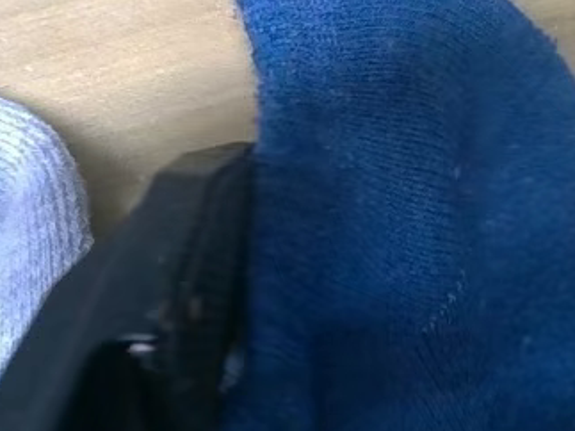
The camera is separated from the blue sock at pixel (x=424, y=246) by 9.7 cm.
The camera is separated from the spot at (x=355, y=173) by 9.8 cm.
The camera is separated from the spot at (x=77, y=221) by 9.9 cm.
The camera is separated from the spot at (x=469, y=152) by 9.9 cm.
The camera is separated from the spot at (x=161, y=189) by 8.2 cm.
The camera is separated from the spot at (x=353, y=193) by 9.8 cm.
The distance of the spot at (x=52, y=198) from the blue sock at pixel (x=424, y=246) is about 5.1 cm.
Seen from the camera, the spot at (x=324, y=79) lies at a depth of 9.9 cm.
